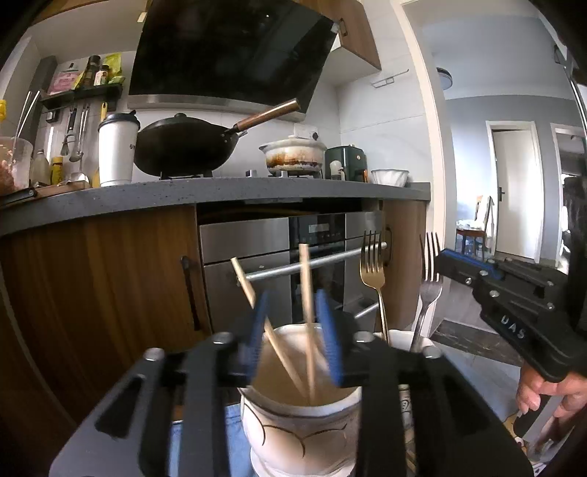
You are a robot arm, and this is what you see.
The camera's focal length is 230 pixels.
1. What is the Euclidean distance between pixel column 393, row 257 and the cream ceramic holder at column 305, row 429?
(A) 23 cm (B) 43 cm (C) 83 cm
C
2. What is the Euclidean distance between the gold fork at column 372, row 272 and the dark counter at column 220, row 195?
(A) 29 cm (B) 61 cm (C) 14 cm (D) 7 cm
A
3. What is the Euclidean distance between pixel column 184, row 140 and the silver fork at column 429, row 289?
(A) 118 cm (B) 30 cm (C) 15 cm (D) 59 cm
D
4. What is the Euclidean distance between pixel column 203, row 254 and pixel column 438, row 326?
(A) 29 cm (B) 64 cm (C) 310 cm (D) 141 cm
D
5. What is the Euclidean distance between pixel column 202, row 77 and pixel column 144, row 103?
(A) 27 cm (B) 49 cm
A
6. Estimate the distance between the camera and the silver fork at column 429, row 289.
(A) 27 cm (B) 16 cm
B
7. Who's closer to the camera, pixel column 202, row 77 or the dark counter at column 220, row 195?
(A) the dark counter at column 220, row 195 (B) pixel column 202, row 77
A
